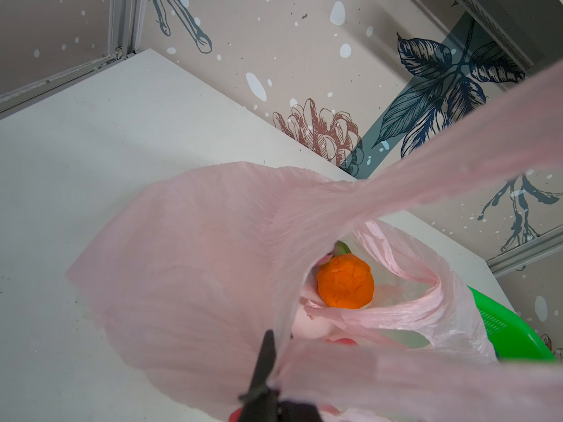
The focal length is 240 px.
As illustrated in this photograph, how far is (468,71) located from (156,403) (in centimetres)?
70.9

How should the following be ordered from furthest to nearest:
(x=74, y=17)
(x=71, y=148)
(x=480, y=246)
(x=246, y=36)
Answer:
(x=480, y=246) → (x=246, y=36) → (x=74, y=17) → (x=71, y=148)

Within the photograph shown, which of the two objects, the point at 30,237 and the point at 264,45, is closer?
the point at 30,237

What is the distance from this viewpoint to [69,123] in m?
0.290

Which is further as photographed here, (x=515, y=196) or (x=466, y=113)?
(x=515, y=196)

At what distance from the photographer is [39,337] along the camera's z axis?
176mm

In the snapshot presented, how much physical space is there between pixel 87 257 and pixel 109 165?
0.120 meters

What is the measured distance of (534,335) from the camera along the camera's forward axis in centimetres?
41.4

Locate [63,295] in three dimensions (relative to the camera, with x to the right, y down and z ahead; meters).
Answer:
(-0.184, 0.067, 0.197)

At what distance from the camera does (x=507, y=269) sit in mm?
800

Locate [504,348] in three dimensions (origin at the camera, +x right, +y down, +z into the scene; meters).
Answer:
(0.391, 0.226, 0.430)

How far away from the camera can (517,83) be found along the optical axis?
1.642 feet

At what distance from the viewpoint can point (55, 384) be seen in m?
0.168

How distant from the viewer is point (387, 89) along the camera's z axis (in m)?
0.527

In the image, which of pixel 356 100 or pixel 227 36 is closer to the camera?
pixel 227 36

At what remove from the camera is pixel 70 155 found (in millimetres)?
268

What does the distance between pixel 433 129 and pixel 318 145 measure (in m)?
0.272

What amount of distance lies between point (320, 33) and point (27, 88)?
0.499 meters

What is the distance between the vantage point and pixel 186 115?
0.422 m

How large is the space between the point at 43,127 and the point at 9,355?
0.232m

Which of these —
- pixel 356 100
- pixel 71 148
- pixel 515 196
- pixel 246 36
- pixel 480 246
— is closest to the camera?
pixel 71 148

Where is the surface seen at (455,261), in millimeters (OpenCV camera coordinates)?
(491, 133, 683)

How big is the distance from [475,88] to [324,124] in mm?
323
